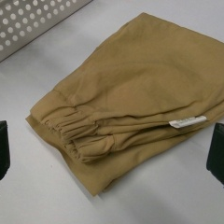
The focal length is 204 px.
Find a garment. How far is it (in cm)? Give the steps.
Pixel: (150, 93)
Opposite edges: (55, 148), (219, 41)
Apparent size = sqrt((219 - 55)**2 + (148 - 41)**2) = 196 px
Real size ~ 21.9 cm
Distance from the camera = focal length * real size / apparent size = 204 * 21.9 / 196 = 22.8 cm
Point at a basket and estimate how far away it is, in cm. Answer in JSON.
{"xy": [6, 28], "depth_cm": 32.7}
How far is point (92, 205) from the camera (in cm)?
18.2
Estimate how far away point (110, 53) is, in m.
0.261
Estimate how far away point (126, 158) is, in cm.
18.9
